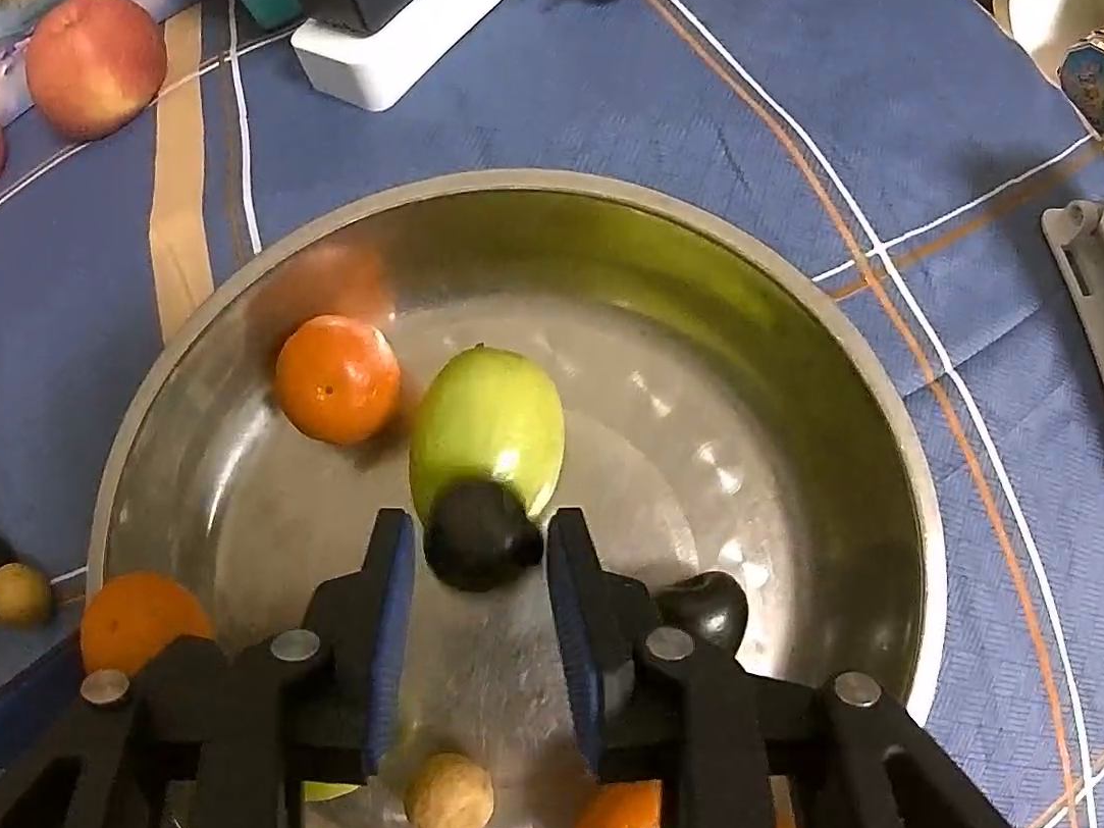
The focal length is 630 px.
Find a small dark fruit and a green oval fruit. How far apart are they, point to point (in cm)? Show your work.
Small dark fruit: pixel (485, 542), depth ~ 12.6 cm
Green oval fruit: pixel (490, 414), depth ~ 14.7 cm
Gap across the image ~ 2.5 cm
Depth gap = 14.7 - 12.6 = 2.1 cm
Distance = sqrt(gap across the image**2 + depth gap**2) = sqrt(2.5**2 + 2.1**2) = 3.3 cm
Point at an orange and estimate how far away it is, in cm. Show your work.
Pixel: (337, 377)
Edges: (275, 364), (399, 395)
Size in the image = sqrt((399 - 275)**2 + (395 - 364)**2) = 128 px
Real size ~ 3.7 cm
Distance = focal length * real size / size in the image = 630 * 3.7 / 128 = 18.2 cm
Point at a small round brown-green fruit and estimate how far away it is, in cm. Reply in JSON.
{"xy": [452, 791], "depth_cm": 13.2}
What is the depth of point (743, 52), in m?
0.22
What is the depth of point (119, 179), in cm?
25.4
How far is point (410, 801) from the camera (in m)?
0.13
